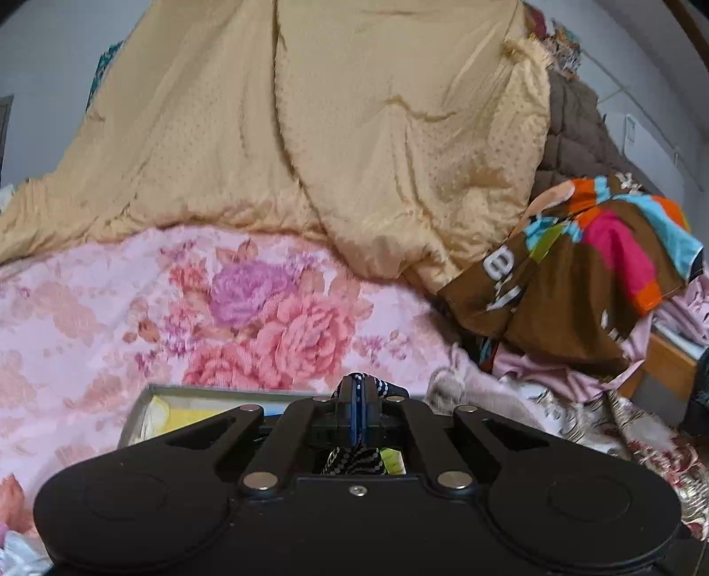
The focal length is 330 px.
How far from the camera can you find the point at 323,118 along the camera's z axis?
2.249ft

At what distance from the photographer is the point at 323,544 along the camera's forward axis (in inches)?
1.72

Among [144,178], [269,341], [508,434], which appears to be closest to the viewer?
[508,434]

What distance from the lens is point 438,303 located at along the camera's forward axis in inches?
23.50

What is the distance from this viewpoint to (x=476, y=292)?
0.514 m

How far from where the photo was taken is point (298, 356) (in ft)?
1.486

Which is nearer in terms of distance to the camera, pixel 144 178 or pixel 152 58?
pixel 144 178

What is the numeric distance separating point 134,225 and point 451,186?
0.639 m

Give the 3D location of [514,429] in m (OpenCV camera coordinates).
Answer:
(0.044, 0.034, 0.081)

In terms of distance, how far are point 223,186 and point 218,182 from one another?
20 millimetres

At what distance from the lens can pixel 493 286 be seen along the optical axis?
51.6 cm

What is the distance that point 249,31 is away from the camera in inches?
24.04

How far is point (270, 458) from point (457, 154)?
0.737 metres

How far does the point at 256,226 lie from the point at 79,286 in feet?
1.041

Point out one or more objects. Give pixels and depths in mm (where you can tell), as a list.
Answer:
- wooden bed rail (669,368)
- large tan blanket (333,133): 689 mm
- dark striped sock (384,390)
- brown quilted cover (576,133): 542 mm
- pink floral quilt (133,310): 372 mm

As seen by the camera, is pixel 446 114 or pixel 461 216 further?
pixel 446 114

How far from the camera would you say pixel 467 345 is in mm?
559

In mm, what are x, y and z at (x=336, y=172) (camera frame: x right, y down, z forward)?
(-47, -277, 647)
